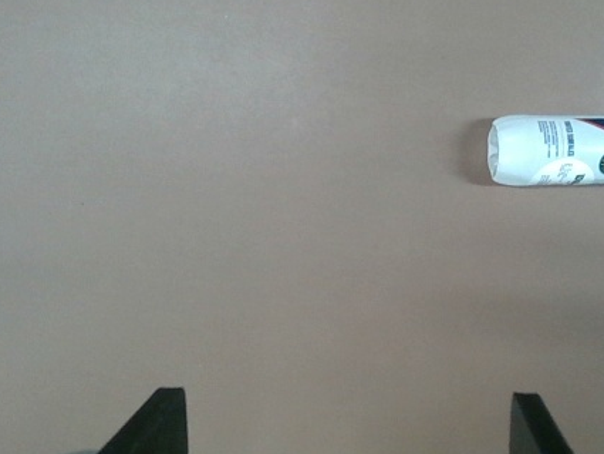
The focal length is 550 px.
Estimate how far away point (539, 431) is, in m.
0.126
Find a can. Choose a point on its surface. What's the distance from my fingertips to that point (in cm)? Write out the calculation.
Where the fingertips would meet: pixel (349, 423), depth ≈ 16.4 cm
Can: pixel (532, 151), depth ≈ 55.9 cm
Forward = object depth - fingertip depth = 55.9 - 16.4 = 39.5 cm
Right of the fingertips ≈ 16.1 cm
Down from the fingertips ≈ -12.7 cm
Distance = √(forward² + right² + down²) = √(39.5² + 16.1² + (-12.7)²) = 44.5 cm
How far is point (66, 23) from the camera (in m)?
0.607
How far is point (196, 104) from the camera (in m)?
0.621
